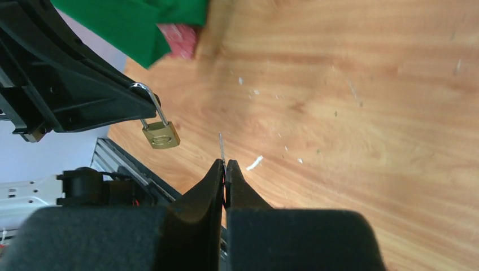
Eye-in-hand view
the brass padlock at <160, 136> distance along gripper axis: 6.8 cm
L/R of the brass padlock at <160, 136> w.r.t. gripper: Left
